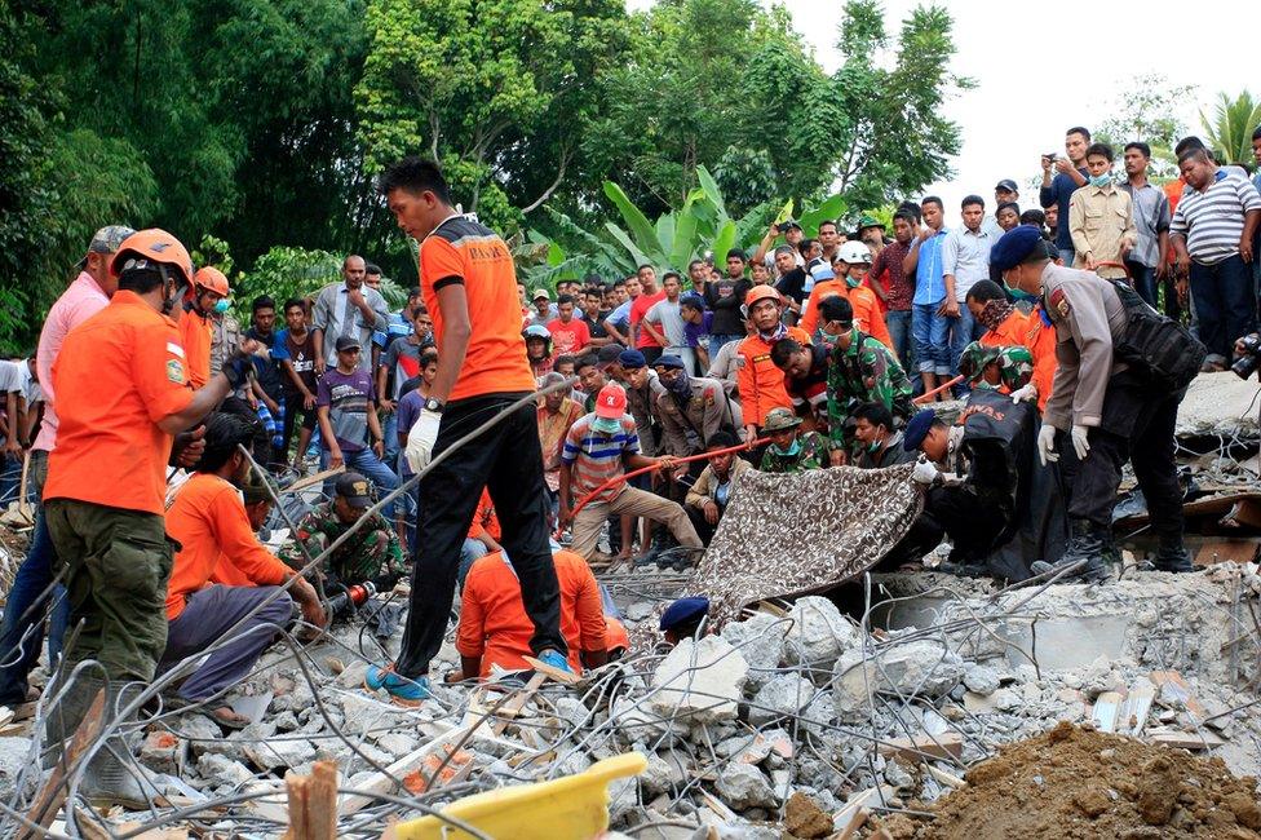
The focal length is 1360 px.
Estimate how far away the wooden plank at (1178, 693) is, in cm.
562.5
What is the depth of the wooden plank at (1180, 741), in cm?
526.6
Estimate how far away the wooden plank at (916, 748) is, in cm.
503.9
